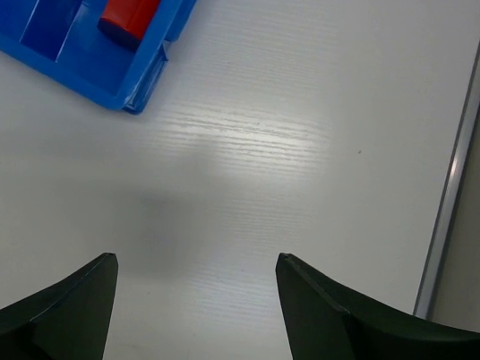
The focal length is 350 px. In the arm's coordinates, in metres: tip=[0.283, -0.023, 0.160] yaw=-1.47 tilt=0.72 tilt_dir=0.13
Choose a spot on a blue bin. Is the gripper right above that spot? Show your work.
Blue bin: pixel (44, 27)
Where the gripper would land: (202, 206)
Offset right in the image: about -0.115 m
Offset up in the image: about 0.140 m
Image right, in the arm's axes = (cos(yaw), sin(yaw)) = (cos(-1.47), sin(-1.47)) = (0.101, -0.995)
Image up, in the arm's axes = (-sin(yaw), cos(yaw)) = (0.995, 0.101)
Move = offset right * image right + offset up * image up = -0.115 * (0.101, -0.995) + 0.140 * (0.995, 0.101) = (0.128, 0.129) m
New position = tip + move = (0.283, -0.023) + (0.128, 0.129) = (0.411, 0.106) m
Length of the move = sqrt(0.128^2 + 0.129^2) = 0.182 m
Lined up (within 0.02 m)? 0.182 >= 0.02, so no
